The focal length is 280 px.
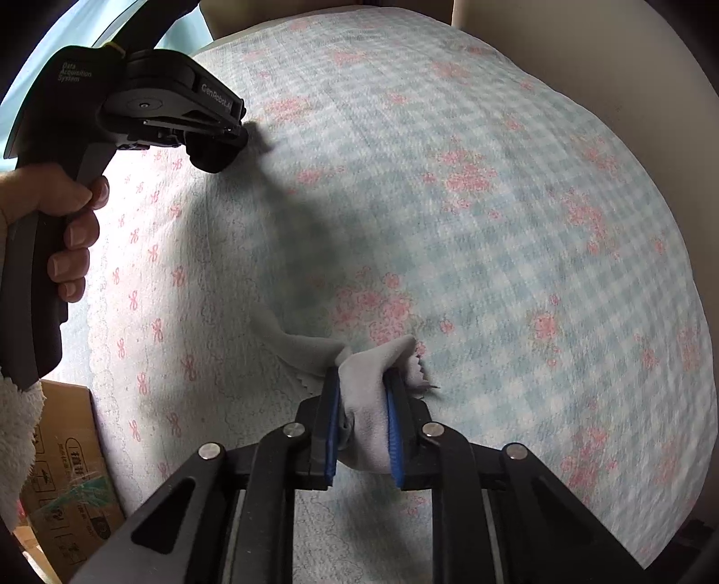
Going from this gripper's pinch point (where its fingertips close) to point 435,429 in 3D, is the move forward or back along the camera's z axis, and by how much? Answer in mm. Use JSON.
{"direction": "back", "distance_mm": 50}

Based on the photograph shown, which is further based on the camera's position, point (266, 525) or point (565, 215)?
point (565, 215)

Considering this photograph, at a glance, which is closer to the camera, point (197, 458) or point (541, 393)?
point (197, 458)

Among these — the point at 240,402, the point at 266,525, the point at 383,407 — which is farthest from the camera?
the point at 240,402

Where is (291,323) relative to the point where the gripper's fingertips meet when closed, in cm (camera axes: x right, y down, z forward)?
(-3.7, -2.8, 1.0)

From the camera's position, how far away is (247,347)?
0.14 metres

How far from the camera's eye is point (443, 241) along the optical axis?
143mm

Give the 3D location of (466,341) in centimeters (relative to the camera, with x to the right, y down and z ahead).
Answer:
(5.2, 1.7, 12.9)

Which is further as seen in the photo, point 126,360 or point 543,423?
point 126,360

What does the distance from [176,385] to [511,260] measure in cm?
20.9

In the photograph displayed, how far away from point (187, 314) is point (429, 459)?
15.3 cm

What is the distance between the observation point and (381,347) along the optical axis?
12.1 cm

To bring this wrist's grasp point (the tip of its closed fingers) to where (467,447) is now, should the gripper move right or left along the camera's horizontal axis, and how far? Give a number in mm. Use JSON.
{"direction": "right", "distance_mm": 31}

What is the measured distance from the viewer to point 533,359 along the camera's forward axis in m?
0.12

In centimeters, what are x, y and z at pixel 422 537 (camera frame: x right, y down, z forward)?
(3.2, 11.8, 10.2)

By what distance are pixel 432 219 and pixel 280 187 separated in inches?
3.88

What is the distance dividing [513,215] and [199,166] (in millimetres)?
219

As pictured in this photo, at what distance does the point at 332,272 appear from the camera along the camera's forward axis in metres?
0.14

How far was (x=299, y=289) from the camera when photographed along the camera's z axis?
0.14 m

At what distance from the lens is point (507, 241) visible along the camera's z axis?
14.0 centimetres

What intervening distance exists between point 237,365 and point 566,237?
8.41 inches

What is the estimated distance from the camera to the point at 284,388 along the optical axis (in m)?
0.13

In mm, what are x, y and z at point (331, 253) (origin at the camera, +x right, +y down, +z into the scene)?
(-16, -29, 147)

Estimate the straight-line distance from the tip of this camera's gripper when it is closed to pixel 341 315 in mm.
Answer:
36

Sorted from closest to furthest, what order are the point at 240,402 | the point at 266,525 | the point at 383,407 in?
1. the point at 266,525
2. the point at 383,407
3. the point at 240,402

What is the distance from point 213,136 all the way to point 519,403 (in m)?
0.25

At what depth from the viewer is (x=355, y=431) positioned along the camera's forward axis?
100mm
